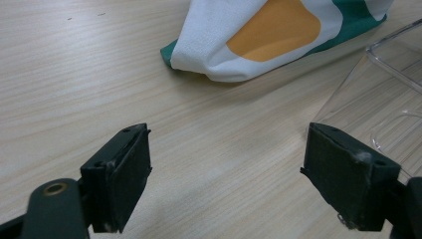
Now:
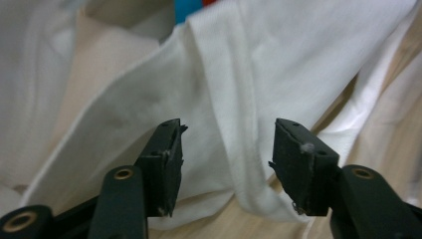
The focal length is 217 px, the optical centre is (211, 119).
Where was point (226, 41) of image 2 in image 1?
out of view
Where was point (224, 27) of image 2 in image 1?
out of view
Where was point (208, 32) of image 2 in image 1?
out of view
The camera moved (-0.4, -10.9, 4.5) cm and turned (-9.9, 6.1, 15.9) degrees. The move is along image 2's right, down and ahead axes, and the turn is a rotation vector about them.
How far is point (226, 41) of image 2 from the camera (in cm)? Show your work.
Same point in image 1: out of view, so can't triangulate
Estimated depth ≈ 9.4 cm
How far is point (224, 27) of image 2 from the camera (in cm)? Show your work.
Same point in image 1: out of view, so can't triangulate
Estimated depth ≈ 9.3 cm
